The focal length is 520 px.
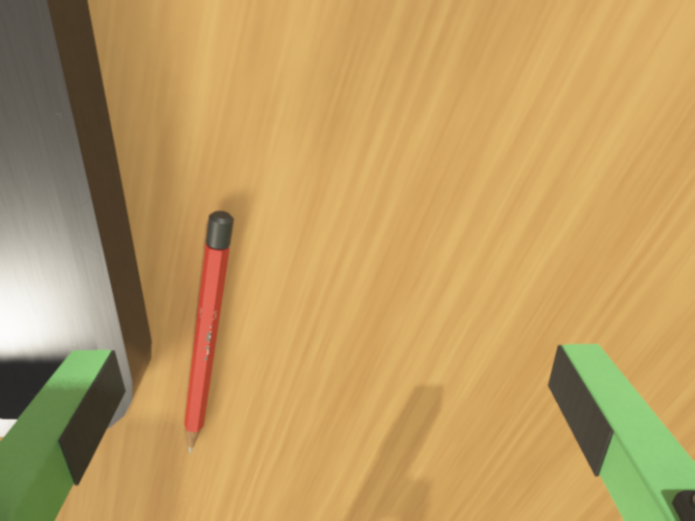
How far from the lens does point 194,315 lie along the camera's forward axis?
0.17 metres

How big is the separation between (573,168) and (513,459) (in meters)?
0.12

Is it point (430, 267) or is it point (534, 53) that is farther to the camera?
point (430, 267)

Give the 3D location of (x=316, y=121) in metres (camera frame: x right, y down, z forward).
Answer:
(-0.008, -0.037, 0.137)

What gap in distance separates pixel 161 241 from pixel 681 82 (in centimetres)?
14.9

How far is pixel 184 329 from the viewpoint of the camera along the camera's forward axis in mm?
171

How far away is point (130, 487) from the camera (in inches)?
8.27

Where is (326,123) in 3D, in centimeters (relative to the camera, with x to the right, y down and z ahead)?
(-0.6, -3.6, 13.7)

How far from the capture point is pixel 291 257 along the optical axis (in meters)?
0.16

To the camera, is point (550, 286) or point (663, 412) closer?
point (550, 286)

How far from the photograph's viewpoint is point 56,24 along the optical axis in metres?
0.11

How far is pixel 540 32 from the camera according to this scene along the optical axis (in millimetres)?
127

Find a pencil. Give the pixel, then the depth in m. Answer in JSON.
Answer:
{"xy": [208, 320], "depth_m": 0.161}

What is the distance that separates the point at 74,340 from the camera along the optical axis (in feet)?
0.55

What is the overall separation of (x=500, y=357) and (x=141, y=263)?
0.12 metres

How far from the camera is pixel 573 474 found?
212 mm

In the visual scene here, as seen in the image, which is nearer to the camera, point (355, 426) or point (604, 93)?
point (604, 93)
